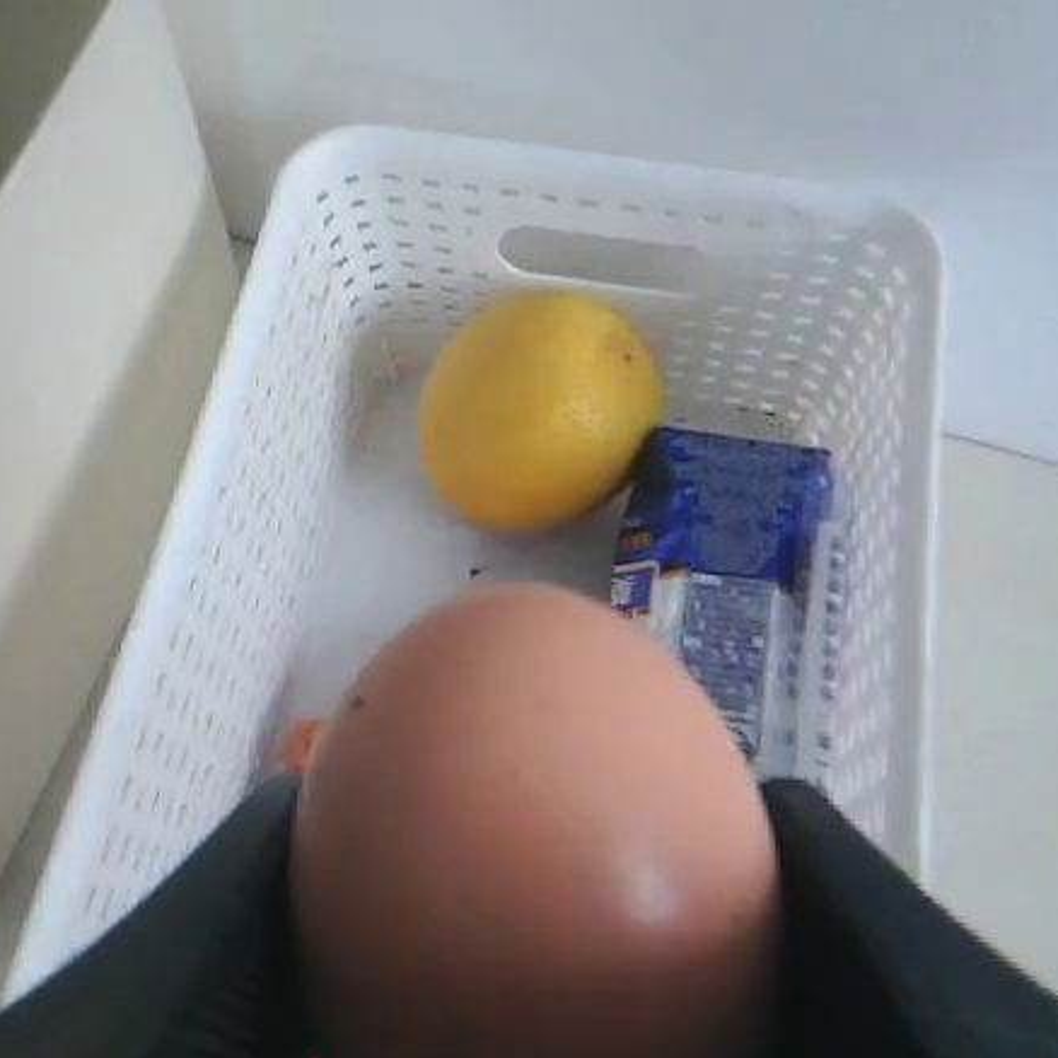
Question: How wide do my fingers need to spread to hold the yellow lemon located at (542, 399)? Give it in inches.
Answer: approx. 2 in

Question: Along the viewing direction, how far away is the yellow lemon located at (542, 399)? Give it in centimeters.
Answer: approx. 28 cm

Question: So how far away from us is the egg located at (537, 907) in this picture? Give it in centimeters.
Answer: approx. 8 cm

